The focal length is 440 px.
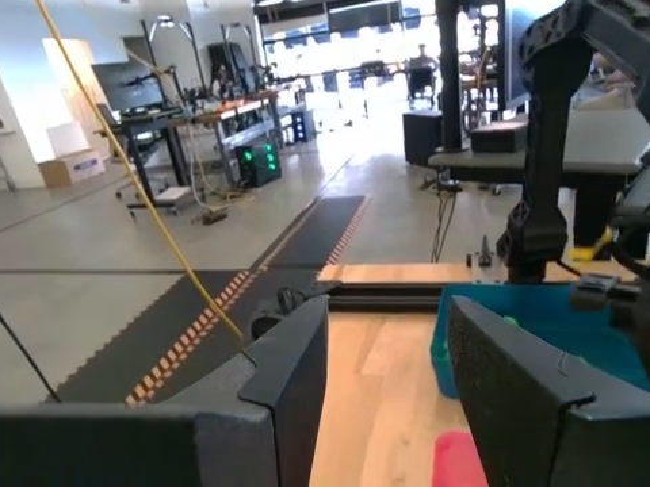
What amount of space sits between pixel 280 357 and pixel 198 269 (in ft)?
10.22

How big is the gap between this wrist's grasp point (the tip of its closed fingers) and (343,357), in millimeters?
568

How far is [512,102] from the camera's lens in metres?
0.88

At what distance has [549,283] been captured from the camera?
0.64m

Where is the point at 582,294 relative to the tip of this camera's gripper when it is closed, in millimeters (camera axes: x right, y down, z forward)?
(227, 27, 289)

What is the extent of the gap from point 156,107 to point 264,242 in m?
1.91

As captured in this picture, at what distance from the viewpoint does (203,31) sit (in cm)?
525.0

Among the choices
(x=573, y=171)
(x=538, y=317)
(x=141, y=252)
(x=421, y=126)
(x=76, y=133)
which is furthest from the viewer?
(x=76, y=133)

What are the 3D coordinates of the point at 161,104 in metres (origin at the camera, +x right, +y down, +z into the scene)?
(-1.555, -1.326, 4.257)

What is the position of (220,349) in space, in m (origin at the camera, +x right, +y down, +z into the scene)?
(-0.511, 0.521, 2.162)

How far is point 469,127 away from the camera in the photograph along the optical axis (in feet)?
3.72

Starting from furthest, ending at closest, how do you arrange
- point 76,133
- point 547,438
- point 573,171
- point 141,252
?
point 76,133
point 141,252
point 573,171
point 547,438

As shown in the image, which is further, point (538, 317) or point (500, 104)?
point (500, 104)

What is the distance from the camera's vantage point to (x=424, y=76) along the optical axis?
16.585ft

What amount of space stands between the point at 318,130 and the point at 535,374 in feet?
18.95

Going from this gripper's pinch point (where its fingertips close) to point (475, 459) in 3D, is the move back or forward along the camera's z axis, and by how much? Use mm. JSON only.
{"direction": "forward", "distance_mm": 310}

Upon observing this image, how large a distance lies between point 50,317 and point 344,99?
398.1 cm

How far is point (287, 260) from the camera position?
299.8 centimetres

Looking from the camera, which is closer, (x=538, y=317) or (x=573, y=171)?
(x=538, y=317)

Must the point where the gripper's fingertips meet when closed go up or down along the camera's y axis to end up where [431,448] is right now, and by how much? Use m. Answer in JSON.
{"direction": "down", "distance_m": 0.210}

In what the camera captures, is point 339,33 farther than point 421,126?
Yes

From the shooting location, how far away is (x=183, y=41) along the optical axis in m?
5.03

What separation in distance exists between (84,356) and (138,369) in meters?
0.40

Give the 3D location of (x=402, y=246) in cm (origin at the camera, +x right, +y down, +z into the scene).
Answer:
(51.9, 2.3, 289.4)

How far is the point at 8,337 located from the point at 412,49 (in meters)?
4.71

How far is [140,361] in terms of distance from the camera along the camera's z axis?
217.3 centimetres

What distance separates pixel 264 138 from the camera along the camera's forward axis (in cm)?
515.0
